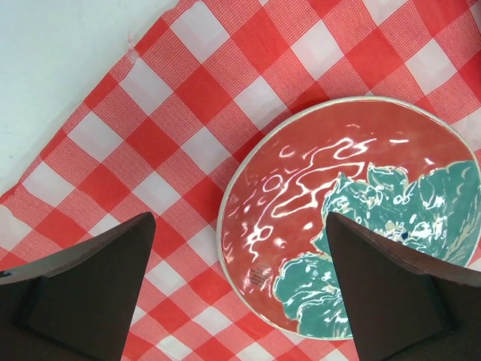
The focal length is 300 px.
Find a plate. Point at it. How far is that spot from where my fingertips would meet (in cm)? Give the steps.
Where the fingertips would meet: pixel (238, 219), depth: about 14.9 cm
Plate: pixel (373, 159), depth: about 23.4 cm
Ahead = object depth - fingertip depth = 23.4 - 14.9 = 8.5 cm
Right of the fingertips: about 10.6 cm
Down from the fingertips: about -3.7 cm
Total distance = sqrt(ahead^2 + right^2 + down^2) = sqrt(8.5^2 + 10.6^2 + (-3.7)^2) = 14.1 cm
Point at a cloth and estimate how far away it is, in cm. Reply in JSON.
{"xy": [155, 142], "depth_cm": 23.1}
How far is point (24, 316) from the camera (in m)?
0.062
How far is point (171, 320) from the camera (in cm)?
28.9
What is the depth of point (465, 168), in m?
0.224
